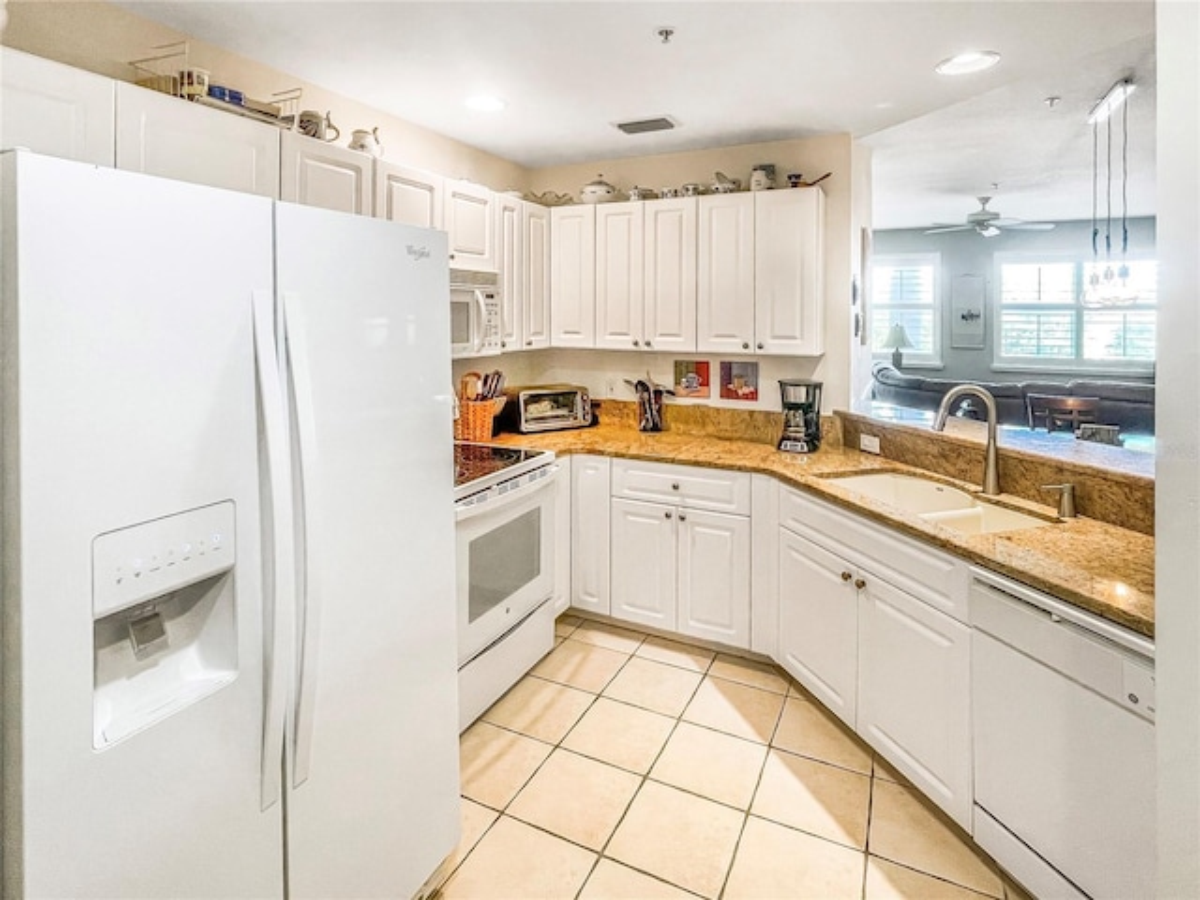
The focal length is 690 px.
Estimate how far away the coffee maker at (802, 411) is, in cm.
331.2
